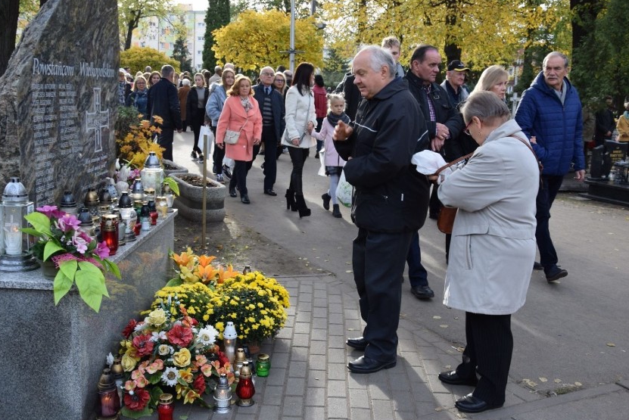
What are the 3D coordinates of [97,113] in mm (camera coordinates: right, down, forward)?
(-1604, -715, 5046)

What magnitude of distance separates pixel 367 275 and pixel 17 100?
2418mm

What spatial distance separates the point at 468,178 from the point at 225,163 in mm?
7361

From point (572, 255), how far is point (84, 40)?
620cm

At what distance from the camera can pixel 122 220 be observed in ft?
14.5

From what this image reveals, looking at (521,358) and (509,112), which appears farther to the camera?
(521,358)

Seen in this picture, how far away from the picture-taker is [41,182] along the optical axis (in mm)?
4155

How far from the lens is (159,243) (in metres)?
5.21

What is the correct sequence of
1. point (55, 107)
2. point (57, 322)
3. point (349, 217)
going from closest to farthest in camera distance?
point (57, 322) < point (55, 107) < point (349, 217)

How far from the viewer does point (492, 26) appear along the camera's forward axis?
17.7 metres

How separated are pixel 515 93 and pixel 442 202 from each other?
87.7 ft

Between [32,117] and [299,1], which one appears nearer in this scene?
[32,117]

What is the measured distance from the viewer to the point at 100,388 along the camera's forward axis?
3770 mm

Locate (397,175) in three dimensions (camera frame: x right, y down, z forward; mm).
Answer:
(541, -221, 4437)

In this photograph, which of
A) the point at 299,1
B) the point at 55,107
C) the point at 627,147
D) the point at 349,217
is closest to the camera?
the point at 55,107

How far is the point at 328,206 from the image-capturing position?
1031 centimetres

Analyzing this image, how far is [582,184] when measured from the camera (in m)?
14.1

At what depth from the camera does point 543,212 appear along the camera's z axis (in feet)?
22.5

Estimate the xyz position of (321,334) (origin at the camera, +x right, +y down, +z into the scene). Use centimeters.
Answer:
(5, 96, 524)

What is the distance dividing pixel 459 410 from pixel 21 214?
274 centimetres

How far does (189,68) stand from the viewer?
75.8 meters

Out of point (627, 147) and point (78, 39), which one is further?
point (627, 147)

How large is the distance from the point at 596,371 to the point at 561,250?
13.0 ft
